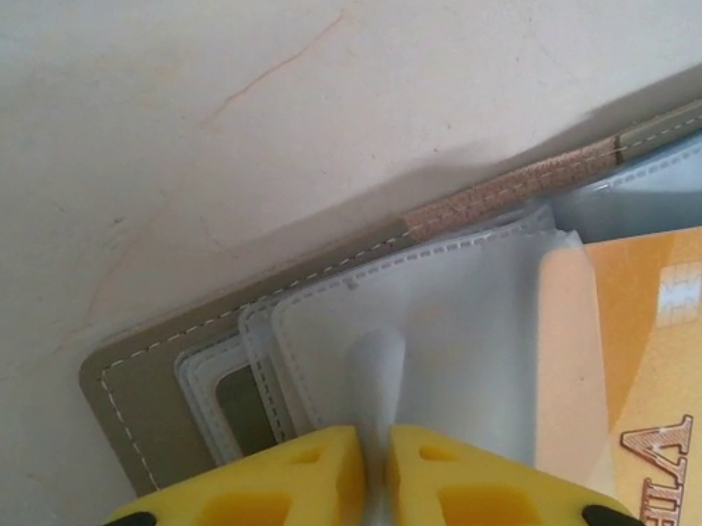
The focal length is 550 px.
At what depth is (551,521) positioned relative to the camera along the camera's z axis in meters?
0.06

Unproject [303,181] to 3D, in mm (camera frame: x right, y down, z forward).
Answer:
(-8, -14, 92)

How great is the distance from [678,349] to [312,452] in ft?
0.21

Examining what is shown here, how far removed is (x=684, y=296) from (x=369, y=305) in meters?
0.05

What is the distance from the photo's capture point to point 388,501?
9.2cm

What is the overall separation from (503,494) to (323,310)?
0.04 metres

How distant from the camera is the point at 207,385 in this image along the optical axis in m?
0.09

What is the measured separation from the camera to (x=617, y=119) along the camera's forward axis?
10.7 centimetres

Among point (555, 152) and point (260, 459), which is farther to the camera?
point (555, 152)

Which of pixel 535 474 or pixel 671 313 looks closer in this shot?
pixel 535 474

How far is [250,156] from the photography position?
89 mm

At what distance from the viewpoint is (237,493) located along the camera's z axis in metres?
0.07

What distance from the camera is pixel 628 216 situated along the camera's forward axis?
0.322 ft

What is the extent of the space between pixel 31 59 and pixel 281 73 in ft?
0.12

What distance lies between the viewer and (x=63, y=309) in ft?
0.28

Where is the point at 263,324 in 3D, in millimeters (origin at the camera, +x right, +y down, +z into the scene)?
(-14, 10, 87)

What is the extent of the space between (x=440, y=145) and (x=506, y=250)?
22 mm

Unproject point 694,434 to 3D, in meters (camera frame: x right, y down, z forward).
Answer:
(0.063, 0.032, 0.101)

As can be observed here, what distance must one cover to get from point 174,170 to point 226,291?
0.069ft

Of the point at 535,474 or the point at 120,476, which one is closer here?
the point at 535,474

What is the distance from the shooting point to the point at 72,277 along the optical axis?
0.277ft
